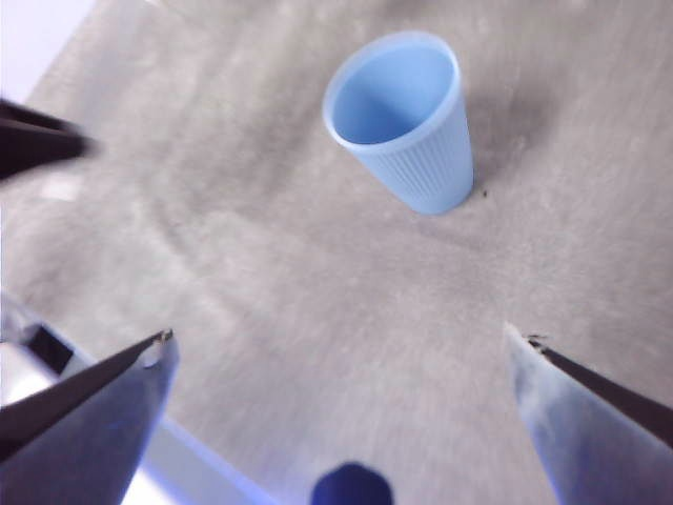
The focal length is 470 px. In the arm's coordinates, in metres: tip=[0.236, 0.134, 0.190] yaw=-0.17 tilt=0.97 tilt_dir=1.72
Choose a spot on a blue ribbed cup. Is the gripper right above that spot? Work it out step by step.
Blue ribbed cup: at (393, 104)
Going straight down, the gripper lands at: (469, 442)
Error right in the image ≈ -0.012 m
Error up in the image ≈ 0.206 m
Image right, in the arm's axes = (cos(yaw), sin(yaw)) = (cos(-0.17), sin(-0.17)) = (0.986, -0.169)
Image up, in the arm's axes = (-sin(yaw), cos(yaw)) = (0.169, 0.986)
Move = error right × image right + error up × image up = -0.012 × (0.986, -0.169) + 0.206 × (0.169, 0.986) = (0.023, 0.205) m
Target = tip + move = (0.236, 0.134) + (0.023, 0.205) = (0.259, 0.339) m
Distance to move = √(0.023² + 0.205²) = 0.206 m
Lined up (within 0.02 m)? 0.206 ≥ 0.02, so no
